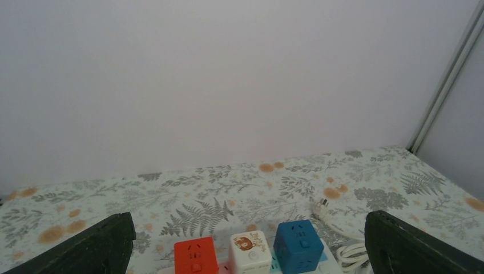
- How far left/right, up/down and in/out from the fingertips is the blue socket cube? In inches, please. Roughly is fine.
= 3 to the right / 10 down / 8 forward
